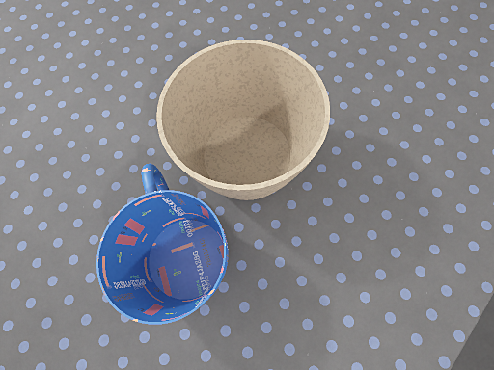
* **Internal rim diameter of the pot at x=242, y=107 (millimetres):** 128
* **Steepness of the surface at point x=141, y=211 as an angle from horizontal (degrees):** 86
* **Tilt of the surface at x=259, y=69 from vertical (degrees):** 9
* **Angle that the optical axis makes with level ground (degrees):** 72
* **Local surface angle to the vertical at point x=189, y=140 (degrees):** 12
